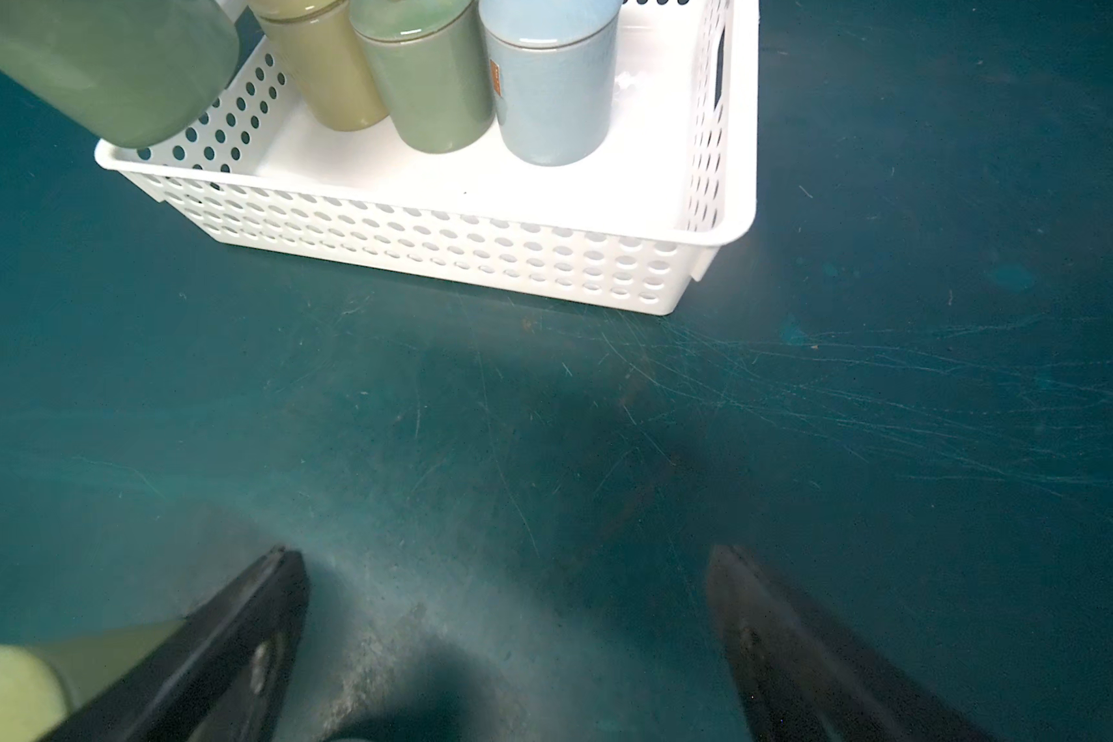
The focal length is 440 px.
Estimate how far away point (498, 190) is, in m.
0.31
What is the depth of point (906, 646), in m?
0.18
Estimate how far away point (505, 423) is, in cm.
24.2
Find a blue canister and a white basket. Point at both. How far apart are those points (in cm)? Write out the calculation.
Blue canister: at (548, 2), depth ≈ 23.6 cm
White basket: at (605, 230), depth ≈ 19.3 cm
Offset in the image plane ≈ 12.5 cm
Depth offset = 23.6 - 19.3 = 4.3 cm
Total distance = √(offset in the image plane² + depth offset²) = √(12.5² + 4.3²) = 13.2 cm
